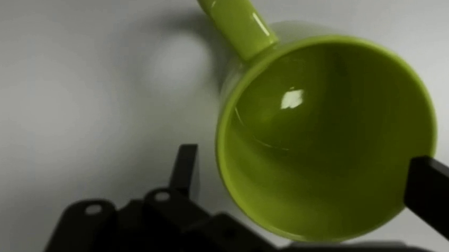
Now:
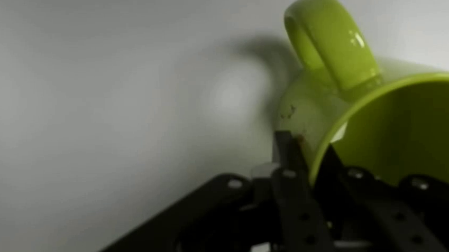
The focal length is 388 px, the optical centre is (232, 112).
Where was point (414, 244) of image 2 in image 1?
on the gripper
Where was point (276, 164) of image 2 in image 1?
on the gripper
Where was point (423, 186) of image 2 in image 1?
on the gripper
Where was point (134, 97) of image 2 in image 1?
[94, 119]
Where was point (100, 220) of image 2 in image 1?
hidden
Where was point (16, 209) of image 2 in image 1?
out of view
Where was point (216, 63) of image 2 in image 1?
[168, 91]
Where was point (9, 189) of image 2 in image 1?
out of view
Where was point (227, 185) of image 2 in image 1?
on the gripper
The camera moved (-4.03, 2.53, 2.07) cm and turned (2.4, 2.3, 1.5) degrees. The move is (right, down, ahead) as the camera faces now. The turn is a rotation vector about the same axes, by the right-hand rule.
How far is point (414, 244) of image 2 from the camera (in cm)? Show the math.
In image 1: it moves with the camera, so can't triangulate
Estimated depth ~ 8.7 cm
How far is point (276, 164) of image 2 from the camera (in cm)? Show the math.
In image 1: it moves with the camera, so can't triangulate
Estimated depth ~ 14.4 cm
